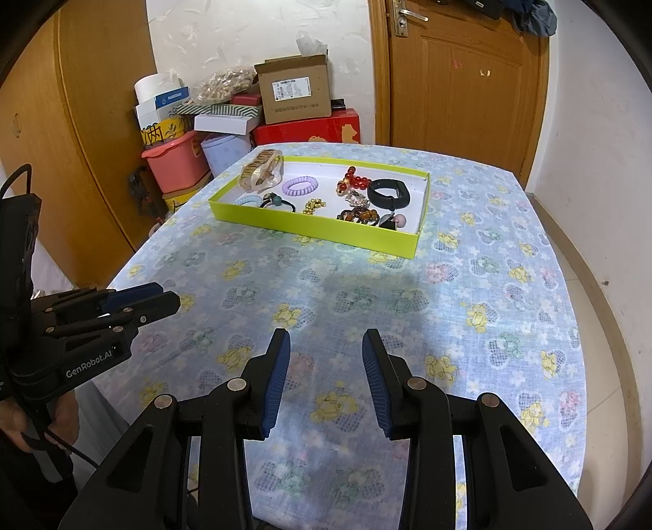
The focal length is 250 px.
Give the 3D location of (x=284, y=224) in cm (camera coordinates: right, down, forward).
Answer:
(-4.6, -5.7, 28.6)

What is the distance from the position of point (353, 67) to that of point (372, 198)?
0.857 meters

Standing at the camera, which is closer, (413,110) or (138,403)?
(138,403)

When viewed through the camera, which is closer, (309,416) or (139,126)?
(309,416)

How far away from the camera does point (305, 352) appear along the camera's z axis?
193 mm

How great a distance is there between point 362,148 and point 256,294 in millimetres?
391

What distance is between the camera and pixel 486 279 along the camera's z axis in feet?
0.725

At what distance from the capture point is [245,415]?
0.218 feet

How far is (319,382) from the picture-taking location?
0.175 metres

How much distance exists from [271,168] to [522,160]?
135.6cm

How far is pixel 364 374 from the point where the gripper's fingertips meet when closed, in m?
0.068

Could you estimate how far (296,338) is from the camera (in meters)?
0.202

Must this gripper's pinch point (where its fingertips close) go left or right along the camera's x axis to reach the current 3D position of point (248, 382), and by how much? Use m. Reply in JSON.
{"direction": "left", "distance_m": 0.027}

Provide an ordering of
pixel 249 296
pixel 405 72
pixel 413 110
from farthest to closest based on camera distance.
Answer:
pixel 413 110, pixel 405 72, pixel 249 296

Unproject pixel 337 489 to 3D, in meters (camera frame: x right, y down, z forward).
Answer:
(0.009, 0.141, 0.119)

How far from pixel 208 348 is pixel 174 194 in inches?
35.65

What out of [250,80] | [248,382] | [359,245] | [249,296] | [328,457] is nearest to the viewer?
[248,382]

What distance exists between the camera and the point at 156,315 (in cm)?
15.1

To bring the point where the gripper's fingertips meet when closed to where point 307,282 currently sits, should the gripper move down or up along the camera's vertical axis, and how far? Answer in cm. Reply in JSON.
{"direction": "up", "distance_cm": 2.8}

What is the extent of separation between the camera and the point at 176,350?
200 mm

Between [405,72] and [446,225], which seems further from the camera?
[405,72]

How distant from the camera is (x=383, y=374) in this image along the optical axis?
3.31 inches

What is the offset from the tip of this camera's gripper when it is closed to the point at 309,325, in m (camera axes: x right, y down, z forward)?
(-0.014, 0.008, 0.081)

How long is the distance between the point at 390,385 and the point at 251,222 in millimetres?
278

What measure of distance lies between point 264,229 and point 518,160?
1396 millimetres

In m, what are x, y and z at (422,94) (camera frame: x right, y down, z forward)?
(0.408, -0.743, 0.783)

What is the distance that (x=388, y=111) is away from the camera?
34.48 inches
